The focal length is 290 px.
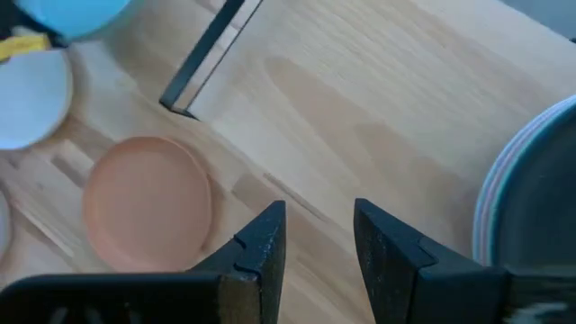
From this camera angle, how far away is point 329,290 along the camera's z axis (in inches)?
14.31

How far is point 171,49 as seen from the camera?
40.3 cm

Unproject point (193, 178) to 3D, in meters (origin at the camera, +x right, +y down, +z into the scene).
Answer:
(-0.135, 0.021, 0.394)

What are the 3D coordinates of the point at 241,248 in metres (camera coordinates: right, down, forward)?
(-0.012, 0.020, 0.067)

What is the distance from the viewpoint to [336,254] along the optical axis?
0.36m

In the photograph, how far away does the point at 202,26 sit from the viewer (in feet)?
1.30

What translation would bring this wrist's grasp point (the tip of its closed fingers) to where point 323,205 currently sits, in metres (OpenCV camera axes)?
(0.012, 0.013, 0.110)

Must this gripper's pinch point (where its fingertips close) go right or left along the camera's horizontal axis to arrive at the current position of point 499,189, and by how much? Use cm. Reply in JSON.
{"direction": "right", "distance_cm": 10.5}

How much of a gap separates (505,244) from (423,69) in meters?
0.12

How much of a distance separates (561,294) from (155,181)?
1.408ft

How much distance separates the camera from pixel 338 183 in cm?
21.7

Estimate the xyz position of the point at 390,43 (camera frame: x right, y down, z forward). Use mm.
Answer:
(71, -88, 213)

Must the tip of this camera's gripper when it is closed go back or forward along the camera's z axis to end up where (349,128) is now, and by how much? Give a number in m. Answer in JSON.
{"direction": "forward", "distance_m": 0.107}

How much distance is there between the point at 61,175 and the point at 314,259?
15.21 inches

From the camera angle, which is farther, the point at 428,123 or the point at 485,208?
the point at 428,123

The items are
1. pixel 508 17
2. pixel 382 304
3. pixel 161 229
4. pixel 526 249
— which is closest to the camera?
pixel 382 304

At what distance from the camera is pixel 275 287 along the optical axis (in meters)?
0.08

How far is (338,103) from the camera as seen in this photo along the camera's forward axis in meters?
0.22

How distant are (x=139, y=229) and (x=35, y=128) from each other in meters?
0.23

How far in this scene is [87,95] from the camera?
1.382 ft

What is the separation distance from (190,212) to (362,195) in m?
0.26

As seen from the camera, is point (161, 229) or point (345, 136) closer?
point (345, 136)

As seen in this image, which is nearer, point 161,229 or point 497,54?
point 497,54

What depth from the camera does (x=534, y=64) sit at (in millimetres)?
198

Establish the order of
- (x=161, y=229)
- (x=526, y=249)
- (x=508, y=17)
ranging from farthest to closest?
1. (x=161, y=229)
2. (x=508, y=17)
3. (x=526, y=249)

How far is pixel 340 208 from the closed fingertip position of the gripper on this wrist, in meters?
0.11
